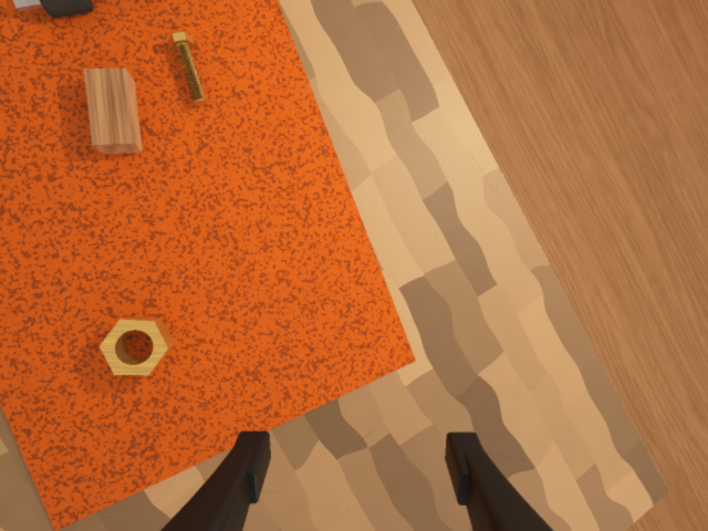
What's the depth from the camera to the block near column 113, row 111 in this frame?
It's about 28.4 centimetres away.
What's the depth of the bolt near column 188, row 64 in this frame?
It's about 30.4 centimetres away.
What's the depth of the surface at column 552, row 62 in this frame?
It's about 127.7 centimetres away.
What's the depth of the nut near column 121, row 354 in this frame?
It's about 28.5 centimetres away.
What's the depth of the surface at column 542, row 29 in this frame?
It's about 127.4 centimetres away.
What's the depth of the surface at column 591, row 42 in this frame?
It's about 131.3 centimetres away.
